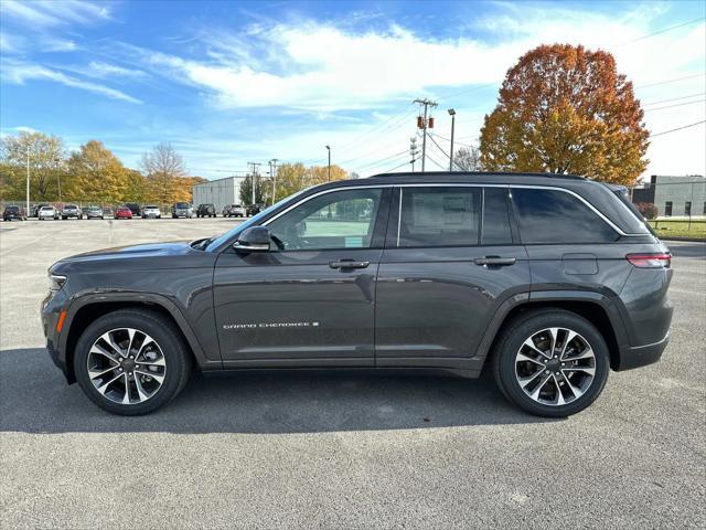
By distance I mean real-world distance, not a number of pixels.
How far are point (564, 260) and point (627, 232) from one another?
56 cm

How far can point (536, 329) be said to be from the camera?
3.38 m

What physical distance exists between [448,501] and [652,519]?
1035mm

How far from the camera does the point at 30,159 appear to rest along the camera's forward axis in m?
70.9

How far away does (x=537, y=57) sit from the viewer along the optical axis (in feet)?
84.9

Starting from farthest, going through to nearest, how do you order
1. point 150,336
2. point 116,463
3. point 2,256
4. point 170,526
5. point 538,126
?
point 538,126, point 2,256, point 150,336, point 116,463, point 170,526

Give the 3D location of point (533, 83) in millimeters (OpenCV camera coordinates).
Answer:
(10435, -10498, 25984)

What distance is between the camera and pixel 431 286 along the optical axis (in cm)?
332

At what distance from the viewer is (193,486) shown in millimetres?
2609

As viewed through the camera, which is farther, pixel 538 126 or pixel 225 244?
pixel 538 126

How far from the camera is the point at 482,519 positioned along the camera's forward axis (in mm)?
2332

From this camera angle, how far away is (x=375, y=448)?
3002 millimetres

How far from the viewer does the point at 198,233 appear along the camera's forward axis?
24062 millimetres

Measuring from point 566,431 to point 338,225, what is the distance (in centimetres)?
227

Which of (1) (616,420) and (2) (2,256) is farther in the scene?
(2) (2,256)

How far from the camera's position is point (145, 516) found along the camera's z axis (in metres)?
2.36

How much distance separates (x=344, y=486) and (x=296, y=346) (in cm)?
111

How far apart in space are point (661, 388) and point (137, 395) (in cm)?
440

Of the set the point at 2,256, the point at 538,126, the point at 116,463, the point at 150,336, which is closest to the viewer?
the point at 116,463

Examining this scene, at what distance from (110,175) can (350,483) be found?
83.2 m

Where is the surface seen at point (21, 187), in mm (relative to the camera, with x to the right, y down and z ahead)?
(-53647, -12586, 72688)

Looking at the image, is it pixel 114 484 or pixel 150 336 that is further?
pixel 150 336

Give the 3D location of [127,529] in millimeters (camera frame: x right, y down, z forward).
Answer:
(-1138, 1333, 2266)
